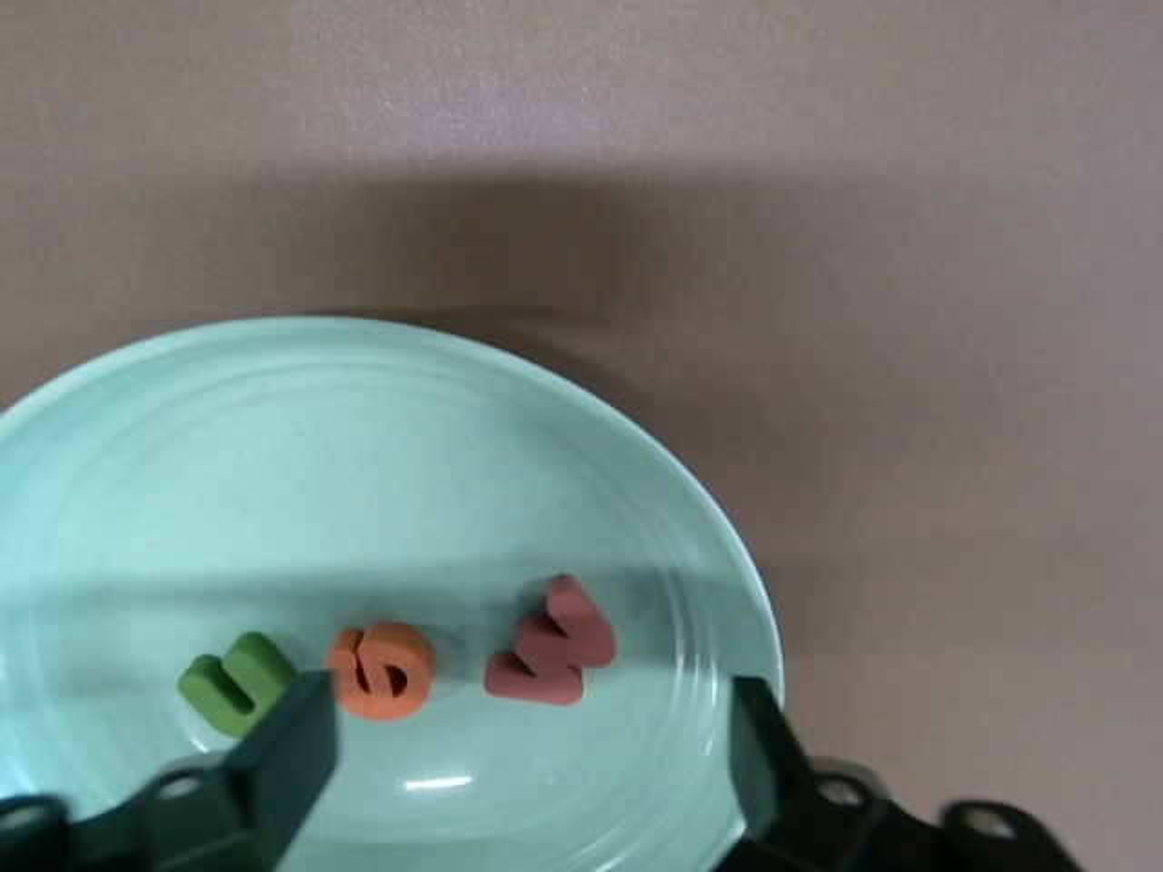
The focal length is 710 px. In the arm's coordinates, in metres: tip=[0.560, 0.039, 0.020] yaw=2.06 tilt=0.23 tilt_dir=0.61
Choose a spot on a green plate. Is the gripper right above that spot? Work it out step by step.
Green plate: at (297, 480)
Going straight down, the gripper lands at: (540, 660)
Gap right in the image ≈ -0.055 m
Gap up in the image ≈ 0.048 m
Image right, in the arm's axes = (cos(yaw), sin(yaw)) = (cos(2.06), sin(2.06)) = (-0.470, 0.883)
Image up, in the arm's axes = (-sin(yaw), cos(yaw)) = (-0.883, -0.470)
Move = gap right × image right + gap up × image up = -0.055 × (-0.470, 0.883) + 0.048 × (-0.883, -0.470) = (-0.017, -0.071) m
Target = tip + move = (0.560, 0.039) + (-0.017, -0.071) = (0.543, -0.032) m
Distance to move = √((-0.017)² + (-0.071)²) = 0.073 m
Lined up (within 0.02 m)? 0.073 ≥ 0.02, so no
